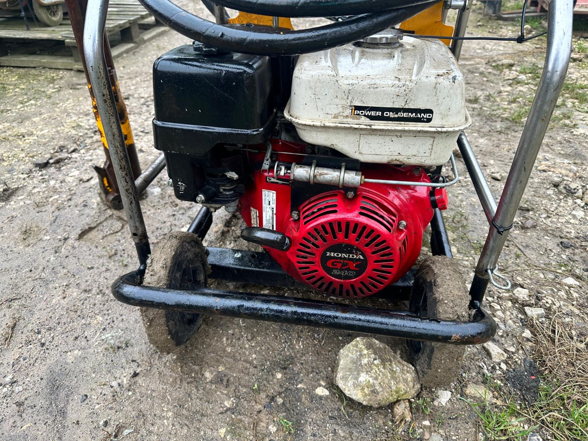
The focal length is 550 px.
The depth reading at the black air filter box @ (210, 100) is 97 cm.
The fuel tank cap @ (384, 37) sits 100 cm from the camera.
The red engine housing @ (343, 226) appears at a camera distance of 105 cm.
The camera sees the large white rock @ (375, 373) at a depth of 113 cm.
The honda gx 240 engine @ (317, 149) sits 108 cm from the camera.
